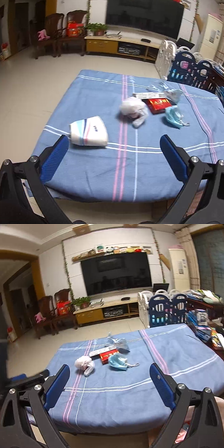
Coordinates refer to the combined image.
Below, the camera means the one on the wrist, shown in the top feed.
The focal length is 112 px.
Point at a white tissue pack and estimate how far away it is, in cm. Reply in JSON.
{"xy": [89, 132], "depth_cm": 25.0}
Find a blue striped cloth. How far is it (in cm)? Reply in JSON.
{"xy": [100, 166], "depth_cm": 22.5}
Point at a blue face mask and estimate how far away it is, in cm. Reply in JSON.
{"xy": [173, 116], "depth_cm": 33.3}
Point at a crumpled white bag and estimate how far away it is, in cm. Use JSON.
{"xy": [132, 108], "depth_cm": 31.0}
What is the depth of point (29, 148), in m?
0.642
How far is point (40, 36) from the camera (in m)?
1.730
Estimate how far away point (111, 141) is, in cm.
27.9
